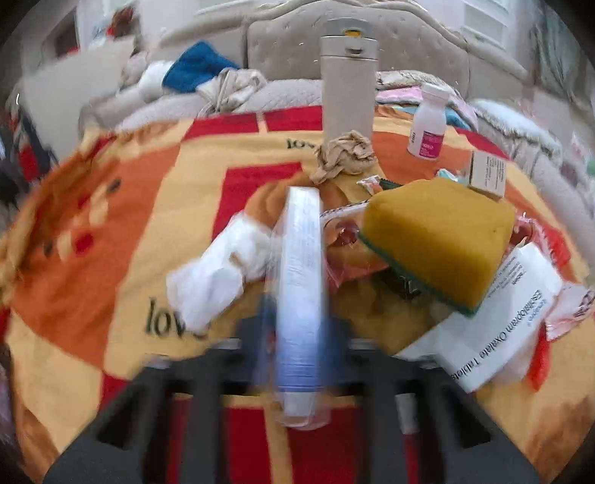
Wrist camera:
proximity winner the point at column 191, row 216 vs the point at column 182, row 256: point at column 182, row 256
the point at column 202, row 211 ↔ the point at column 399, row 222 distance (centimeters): 18.0
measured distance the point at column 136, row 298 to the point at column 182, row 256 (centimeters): 5.2
